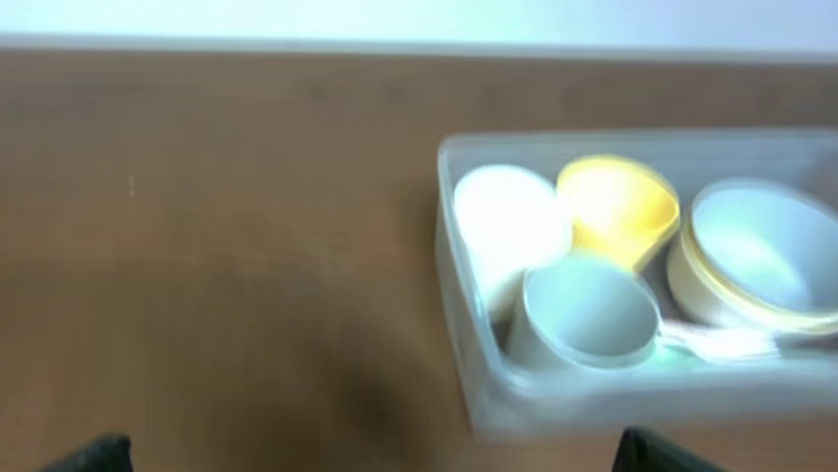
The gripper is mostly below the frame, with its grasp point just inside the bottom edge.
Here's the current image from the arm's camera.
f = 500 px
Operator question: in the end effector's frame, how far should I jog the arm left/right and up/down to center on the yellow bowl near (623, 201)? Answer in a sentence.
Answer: Go 182 millimeters to the right and 32 millimeters down.
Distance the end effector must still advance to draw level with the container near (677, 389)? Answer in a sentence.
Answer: That'd be 137 millimeters.
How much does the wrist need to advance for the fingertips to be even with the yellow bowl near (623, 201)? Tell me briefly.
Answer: Something like 267 millimeters.
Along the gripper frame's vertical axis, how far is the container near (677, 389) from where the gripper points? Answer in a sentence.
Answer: The gripper's vertical error to the container near (677, 389), expressed in its own frame, is 92 millimeters down.
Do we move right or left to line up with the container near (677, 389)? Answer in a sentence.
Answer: That's right.
